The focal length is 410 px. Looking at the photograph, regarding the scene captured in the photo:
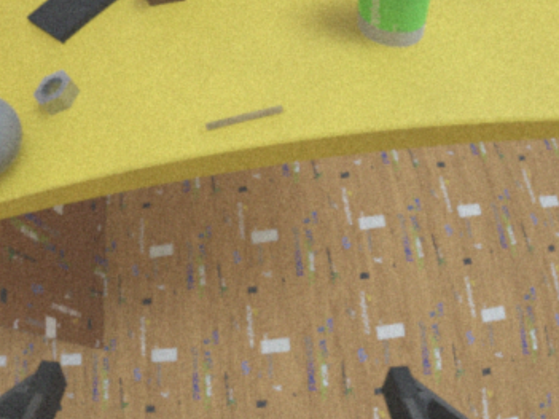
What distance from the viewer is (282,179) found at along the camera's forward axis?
1229 mm

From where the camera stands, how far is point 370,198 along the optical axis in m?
1.181

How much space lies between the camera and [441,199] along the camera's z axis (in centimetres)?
116.2

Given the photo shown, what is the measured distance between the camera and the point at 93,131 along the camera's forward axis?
27.8 cm

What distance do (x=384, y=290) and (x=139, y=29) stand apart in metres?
0.928

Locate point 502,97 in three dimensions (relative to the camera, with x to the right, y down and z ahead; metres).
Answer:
(0.163, -0.084, 0.261)

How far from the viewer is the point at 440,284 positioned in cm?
106.2

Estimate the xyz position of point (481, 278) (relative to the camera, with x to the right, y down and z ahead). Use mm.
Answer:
(581, 175, 1058)

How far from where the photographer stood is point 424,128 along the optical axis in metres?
0.258

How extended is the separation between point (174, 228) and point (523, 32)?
106.6 centimetres

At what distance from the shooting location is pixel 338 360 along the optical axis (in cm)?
100.1

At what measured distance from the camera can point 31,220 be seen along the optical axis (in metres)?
0.812
